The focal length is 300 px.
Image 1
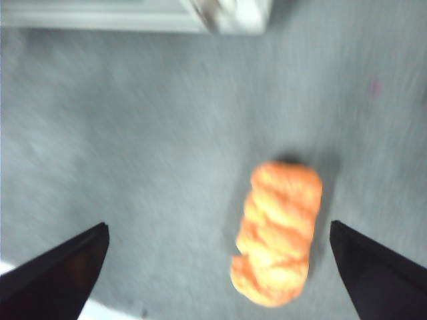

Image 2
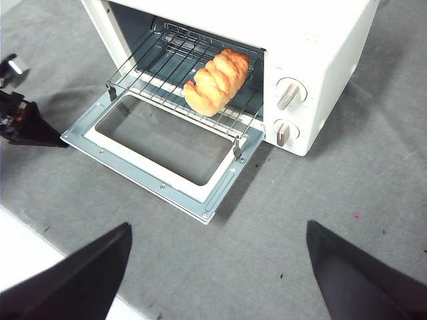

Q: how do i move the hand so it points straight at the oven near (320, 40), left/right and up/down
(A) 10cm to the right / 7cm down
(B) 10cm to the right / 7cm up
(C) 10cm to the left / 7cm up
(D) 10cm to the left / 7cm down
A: B
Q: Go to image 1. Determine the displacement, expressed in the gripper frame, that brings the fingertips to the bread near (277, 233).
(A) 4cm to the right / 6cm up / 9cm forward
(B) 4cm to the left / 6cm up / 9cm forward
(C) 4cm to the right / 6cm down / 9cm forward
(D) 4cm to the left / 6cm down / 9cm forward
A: C
